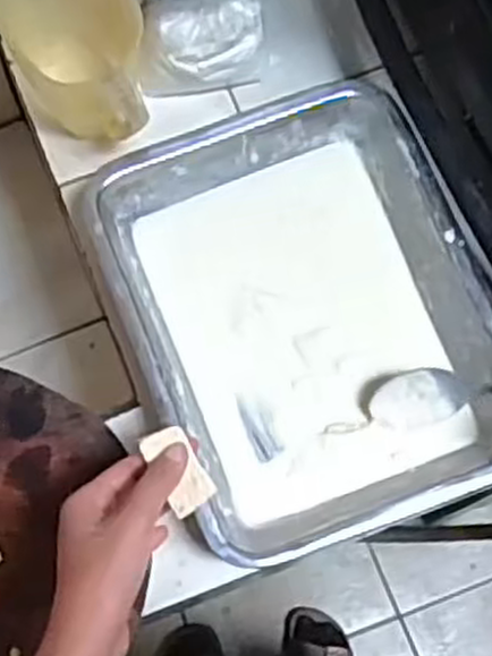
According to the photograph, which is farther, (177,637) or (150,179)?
(177,637)

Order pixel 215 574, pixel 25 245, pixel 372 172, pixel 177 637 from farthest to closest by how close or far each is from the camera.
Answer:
pixel 177 637
pixel 25 245
pixel 372 172
pixel 215 574

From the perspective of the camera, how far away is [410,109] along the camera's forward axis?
23.97 inches

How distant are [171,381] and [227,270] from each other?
0.10 m

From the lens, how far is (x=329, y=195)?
2.067ft

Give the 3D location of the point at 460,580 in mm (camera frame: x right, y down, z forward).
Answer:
(316, 371, 1300)

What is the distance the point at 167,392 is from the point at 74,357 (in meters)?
0.35

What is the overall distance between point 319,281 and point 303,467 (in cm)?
12.4

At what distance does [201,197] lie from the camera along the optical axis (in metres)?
0.63

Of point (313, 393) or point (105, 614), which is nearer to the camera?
point (105, 614)

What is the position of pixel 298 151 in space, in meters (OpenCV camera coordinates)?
(0.035, -0.119, 0.635)

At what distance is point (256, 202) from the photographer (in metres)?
0.63

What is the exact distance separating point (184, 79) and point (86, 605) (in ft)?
1.26

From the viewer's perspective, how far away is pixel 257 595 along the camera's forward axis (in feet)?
4.25

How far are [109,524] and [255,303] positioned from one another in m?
0.21

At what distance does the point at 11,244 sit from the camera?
2.970 feet

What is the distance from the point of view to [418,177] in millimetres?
604

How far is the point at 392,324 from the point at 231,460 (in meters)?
0.14

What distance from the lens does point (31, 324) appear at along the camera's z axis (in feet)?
2.90

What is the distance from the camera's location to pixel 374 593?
4.266 feet

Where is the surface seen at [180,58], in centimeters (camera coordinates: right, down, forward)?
(-4.5, -17.9, 62.7)

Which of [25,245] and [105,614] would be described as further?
[25,245]

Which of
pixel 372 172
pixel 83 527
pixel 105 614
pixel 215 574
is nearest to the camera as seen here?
pixel 105 614
